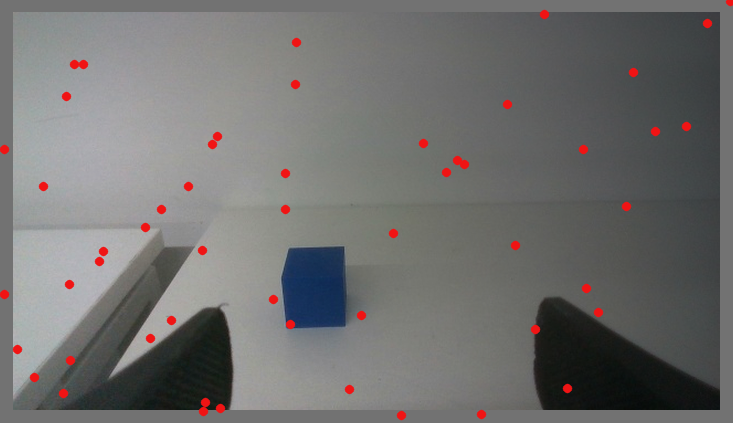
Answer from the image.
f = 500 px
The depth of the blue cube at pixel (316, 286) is 407 millimeters.
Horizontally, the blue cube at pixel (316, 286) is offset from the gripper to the left.
